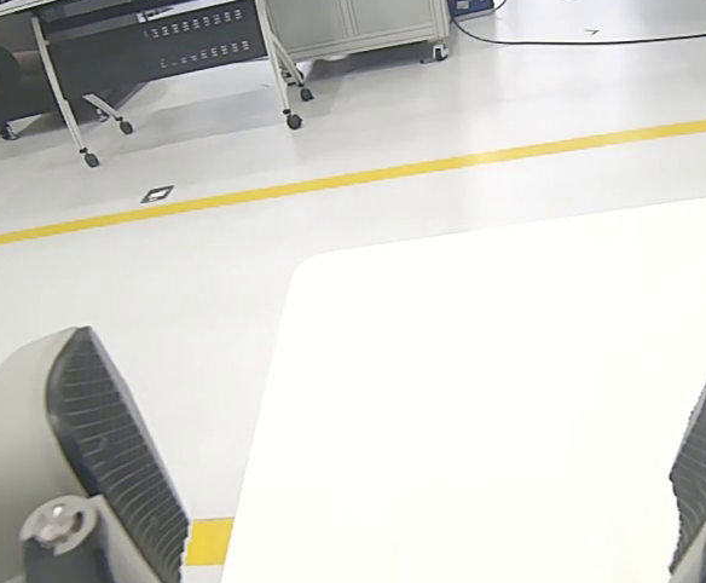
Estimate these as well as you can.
Q: For the surface at (x=481, y=33) and the surface at (x=666, y=68), whose distance to the camera is larger?
A: the surface at (x=481, y=33)
Q: Which is farther from the spot the photo was taken from, the surface at (x=391, y=428) or the surface at (x=452, y=110)?
A: the surface at (x=452, y=110)
Q: Give me the depth of the surface at (x=339, y=537). [feet] Spell it out.
A: one foot
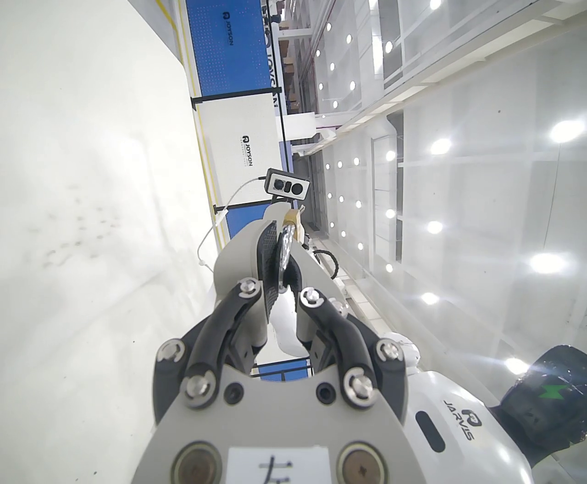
Q: For the surface at (x=491, y=256) and the surface at (x=346, y=473), whose distance to the camera is larger?
A: the surface at (x=491, y=256)
Q: Which is farther from the spot the photo was taken from, the surface at (x=413, y=274) or the surface at (x=312, y=160)?
A: the surface at (x=312, y=160)
Q: Give me the depth of the surface at (x=311, y=80). [feet] Spell it out.
A: twenty feet
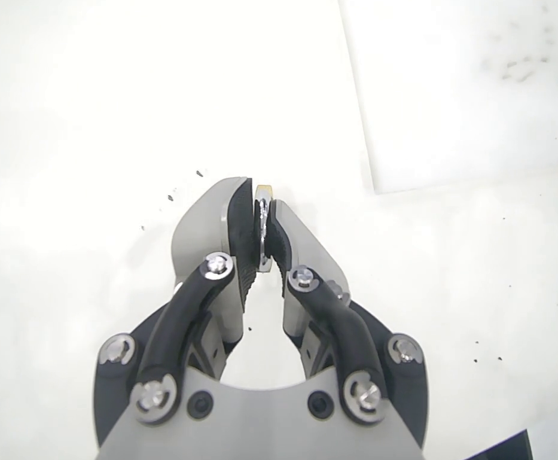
Q: For the surface at (x=322, y=42) and the surface at (x=240, y=240), whose distance to the camera is larger?
A: the surface at (x=322, y=42)
Q: Which is farther from the spot the photo was taken from, the surface at (x=500, y=393) or the surface at (x=11, y=221)?
A: the surface at (x=500, y=393)
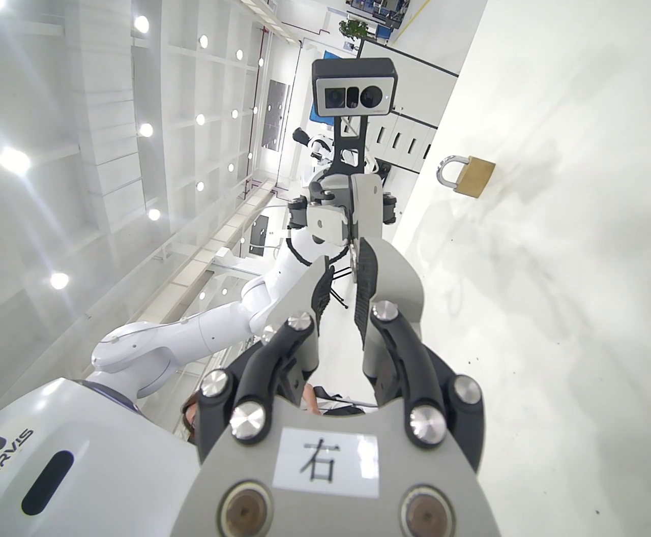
Q: For the surface at (x=267, y=96) and the surface at (x=175, y=60), whose distance to the camera is larger?
A: the surface at (x=267, y=96)
Q: Which is farther from the spot the photo was taken from, the surface at (x=374, y=15) or the surface at (x=307, y=446)?
A: the surface at (x=374, y=15)
